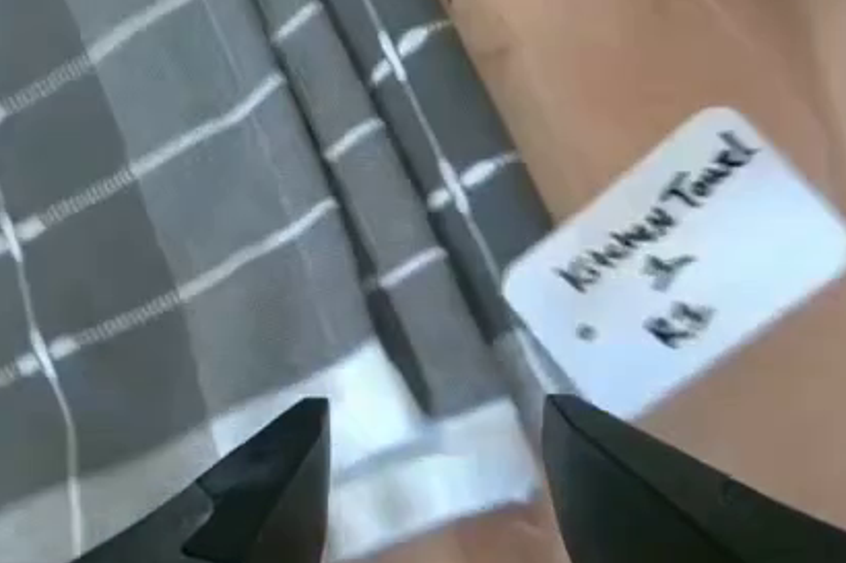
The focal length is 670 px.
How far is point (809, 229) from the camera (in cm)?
12.8
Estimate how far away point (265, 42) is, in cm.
15.5
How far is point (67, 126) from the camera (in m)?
0.16
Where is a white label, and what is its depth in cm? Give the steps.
Position in the image: (681, 232)
Edges: (558, 366), (797, 172)
Size in the image = sqrt((797 - 558)**2 + (366 - 172)**2) = 308 px
True size ~ 6.0 cm
Depth = focal length * true size / size in the image = 670 * 6.0 / 308 = 13.1 cm
